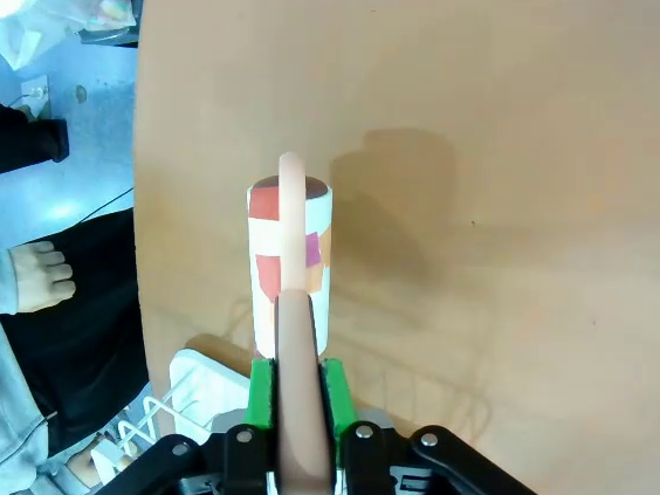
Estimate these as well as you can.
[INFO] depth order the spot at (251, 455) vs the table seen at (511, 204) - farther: the table seen at (511, 204)
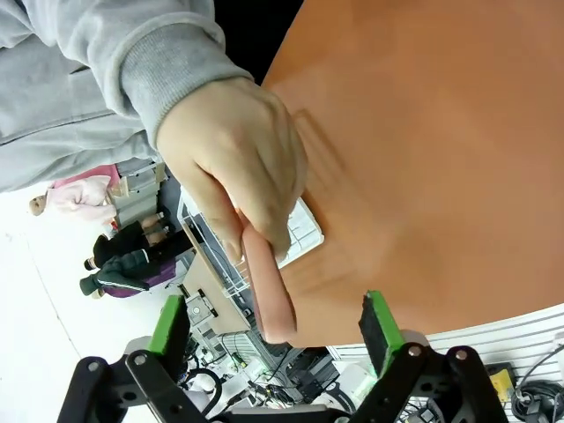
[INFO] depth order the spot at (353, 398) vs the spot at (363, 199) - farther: the spot at (353, 398)
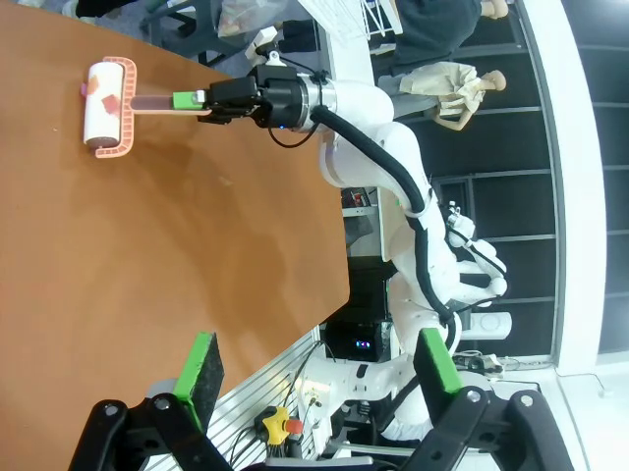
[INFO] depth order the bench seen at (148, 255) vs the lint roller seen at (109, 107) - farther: the bench
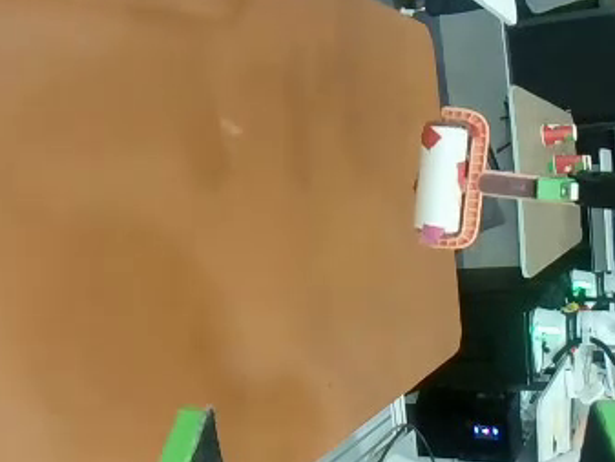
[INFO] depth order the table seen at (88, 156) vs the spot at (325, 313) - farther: the spot at (325, 313)
